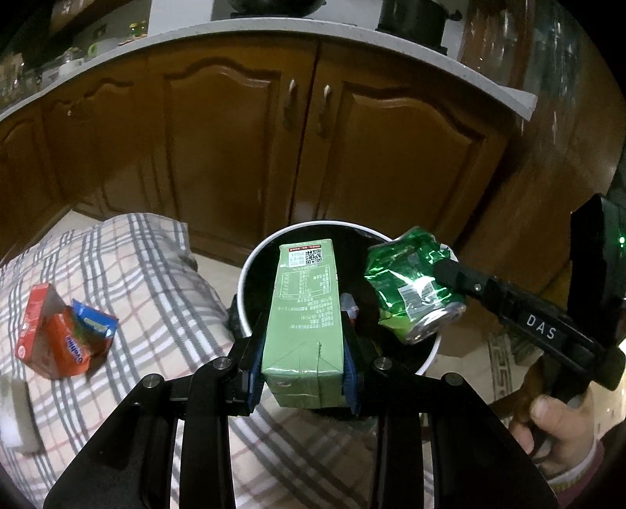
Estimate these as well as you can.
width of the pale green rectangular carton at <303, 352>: 3.1 cm.
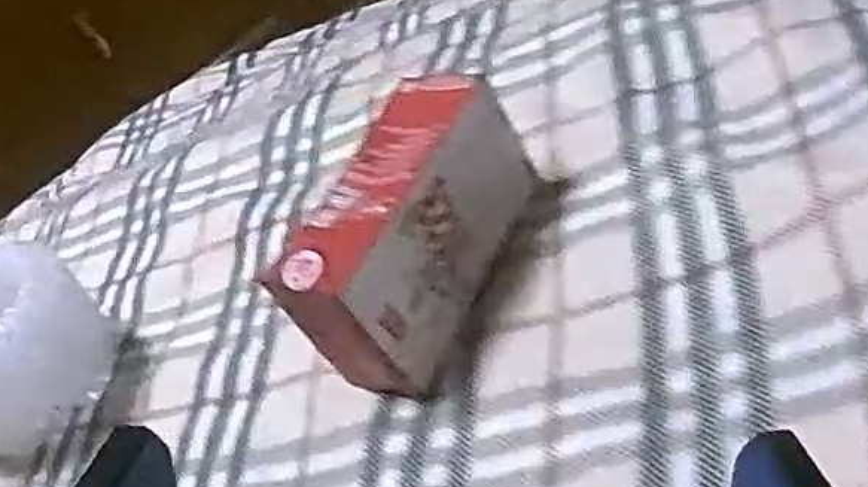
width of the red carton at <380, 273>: 5.1 cm.
